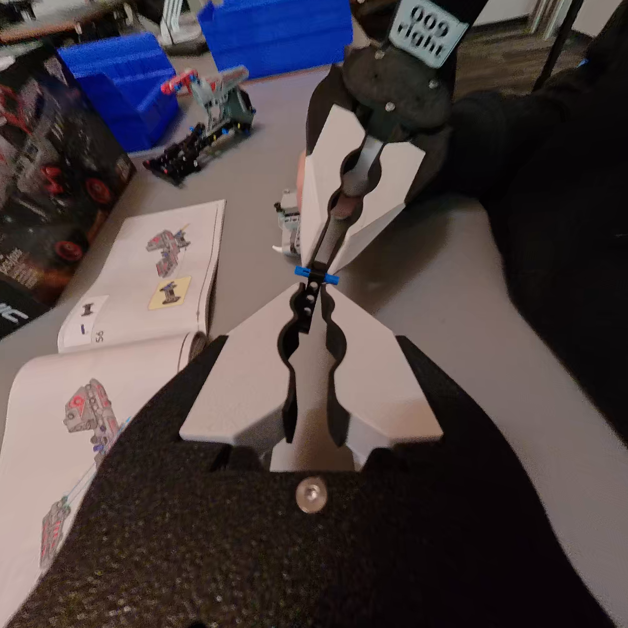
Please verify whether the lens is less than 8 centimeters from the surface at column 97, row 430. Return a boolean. false
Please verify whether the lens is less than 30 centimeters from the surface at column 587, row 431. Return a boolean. true
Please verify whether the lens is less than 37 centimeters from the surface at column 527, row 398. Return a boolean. true
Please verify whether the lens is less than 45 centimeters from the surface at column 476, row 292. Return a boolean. true
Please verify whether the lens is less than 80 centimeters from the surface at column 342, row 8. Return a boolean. true
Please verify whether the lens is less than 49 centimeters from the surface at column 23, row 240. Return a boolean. true
